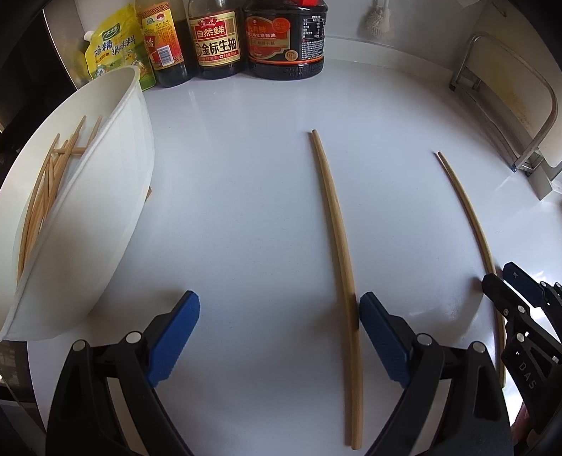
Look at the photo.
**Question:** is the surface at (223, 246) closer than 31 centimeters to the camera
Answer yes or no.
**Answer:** Yes.

